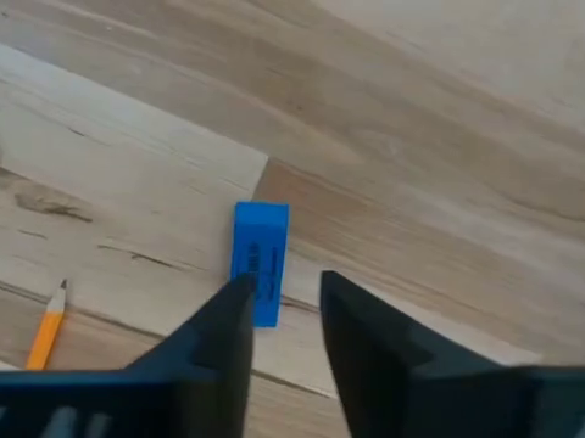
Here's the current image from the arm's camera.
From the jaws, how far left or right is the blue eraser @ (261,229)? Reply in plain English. It comes to 0.008 m to the left.
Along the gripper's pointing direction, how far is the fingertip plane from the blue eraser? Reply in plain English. 0.042 m along the approach axis.
